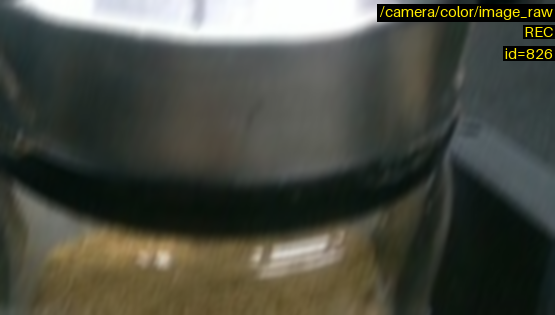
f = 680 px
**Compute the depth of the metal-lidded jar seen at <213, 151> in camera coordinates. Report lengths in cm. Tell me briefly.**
Approximately 6 centimeters.

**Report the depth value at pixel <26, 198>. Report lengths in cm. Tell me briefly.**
I'd say 7 centimeters.

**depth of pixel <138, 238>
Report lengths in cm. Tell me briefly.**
7 centimeters from the camera.

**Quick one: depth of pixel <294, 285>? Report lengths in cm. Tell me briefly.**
Maybe 7 centimeters.

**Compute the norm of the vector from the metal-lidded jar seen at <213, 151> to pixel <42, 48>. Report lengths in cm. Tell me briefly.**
About 2 centimeters.

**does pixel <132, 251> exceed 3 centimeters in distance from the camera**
yes

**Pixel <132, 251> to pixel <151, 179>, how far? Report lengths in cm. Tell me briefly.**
Straight line: 1 centimeter.

